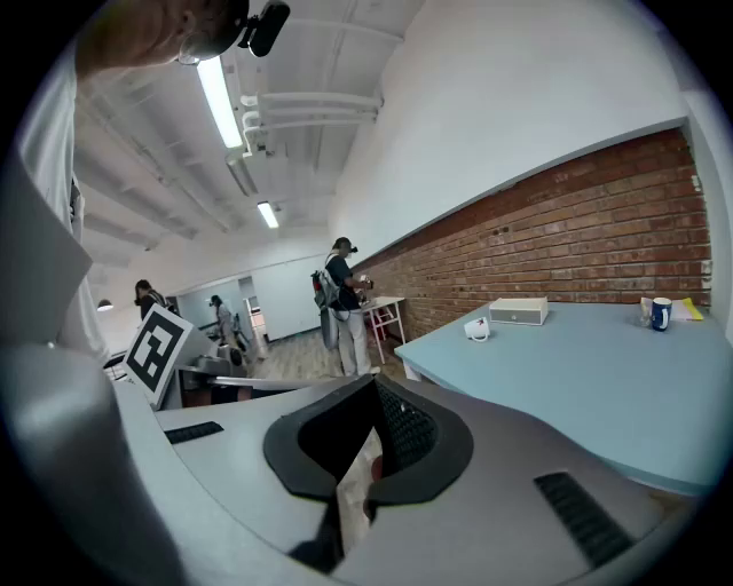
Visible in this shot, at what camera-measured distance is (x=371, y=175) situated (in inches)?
71.75

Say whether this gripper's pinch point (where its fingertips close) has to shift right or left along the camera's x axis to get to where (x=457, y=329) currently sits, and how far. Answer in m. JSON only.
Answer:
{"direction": "right", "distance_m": 0.415}

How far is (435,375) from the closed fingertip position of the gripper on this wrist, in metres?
0.483

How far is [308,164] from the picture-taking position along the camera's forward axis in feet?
7.673

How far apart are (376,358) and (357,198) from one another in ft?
7.515

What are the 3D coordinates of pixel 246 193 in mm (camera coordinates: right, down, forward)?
(-1914, -1504, 2062)

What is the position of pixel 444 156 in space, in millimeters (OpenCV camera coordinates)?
(457, -884, 897)

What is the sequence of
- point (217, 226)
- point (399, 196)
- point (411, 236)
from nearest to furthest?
point (399, 196) → point (411, 236) → point (217, 226)

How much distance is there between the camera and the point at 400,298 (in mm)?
2173

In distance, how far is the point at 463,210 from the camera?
1062mm

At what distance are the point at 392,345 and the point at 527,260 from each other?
2.117 meters

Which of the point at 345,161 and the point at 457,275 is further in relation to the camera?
the point at 345,161

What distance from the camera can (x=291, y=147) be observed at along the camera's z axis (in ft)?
6.222

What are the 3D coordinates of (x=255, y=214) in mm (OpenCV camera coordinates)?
(-2824, -1897, 3486)

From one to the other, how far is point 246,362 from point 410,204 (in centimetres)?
406.1

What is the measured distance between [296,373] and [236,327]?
73.70 inches

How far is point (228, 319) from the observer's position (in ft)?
9.294

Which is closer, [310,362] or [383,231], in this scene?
[383,231]

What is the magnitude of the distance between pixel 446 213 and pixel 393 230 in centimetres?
71.3

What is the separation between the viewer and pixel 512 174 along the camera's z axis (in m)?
0.594

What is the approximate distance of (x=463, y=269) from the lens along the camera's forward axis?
121.3 centimetres

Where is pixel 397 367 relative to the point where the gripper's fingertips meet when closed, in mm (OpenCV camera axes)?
(281, 791, 1756)

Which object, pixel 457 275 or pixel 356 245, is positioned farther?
pixel 356 245

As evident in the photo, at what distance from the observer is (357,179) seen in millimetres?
2184

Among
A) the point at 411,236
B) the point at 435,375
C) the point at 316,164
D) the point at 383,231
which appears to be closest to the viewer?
the point at 435,375

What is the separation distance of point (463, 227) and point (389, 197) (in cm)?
86.0

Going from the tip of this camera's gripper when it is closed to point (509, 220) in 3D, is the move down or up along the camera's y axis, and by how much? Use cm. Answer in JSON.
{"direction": "up", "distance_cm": 46.9}
